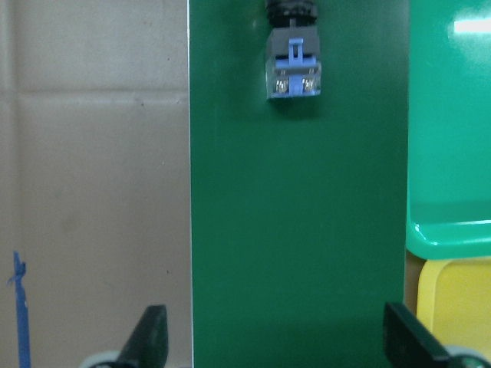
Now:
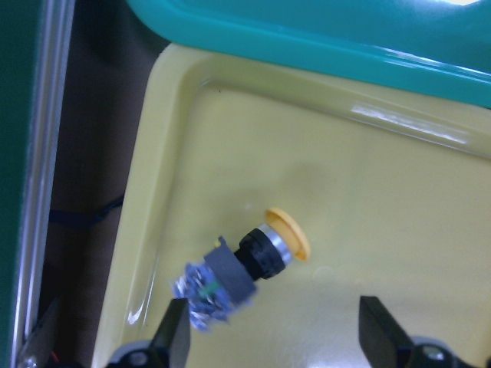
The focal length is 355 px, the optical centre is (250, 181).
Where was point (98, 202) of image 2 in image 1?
hidden
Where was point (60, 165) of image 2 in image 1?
hidden
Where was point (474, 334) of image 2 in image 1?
out of view
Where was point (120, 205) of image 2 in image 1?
hidden
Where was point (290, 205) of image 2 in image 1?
out of view
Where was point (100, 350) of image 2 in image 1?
out of view
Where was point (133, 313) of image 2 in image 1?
out of view
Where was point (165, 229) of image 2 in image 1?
hidden
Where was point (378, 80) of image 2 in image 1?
out of view
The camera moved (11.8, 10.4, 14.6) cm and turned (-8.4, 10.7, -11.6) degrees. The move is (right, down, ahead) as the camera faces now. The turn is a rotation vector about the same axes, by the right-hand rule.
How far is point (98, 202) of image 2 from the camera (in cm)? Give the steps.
Same point in image 1: hidden, so can't triangulate
Depth by eye: about 21.2 cm
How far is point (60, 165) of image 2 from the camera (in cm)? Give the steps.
Same point in image 1: hidden, so can't triangulate
Depth by eye: about 20.3 cm
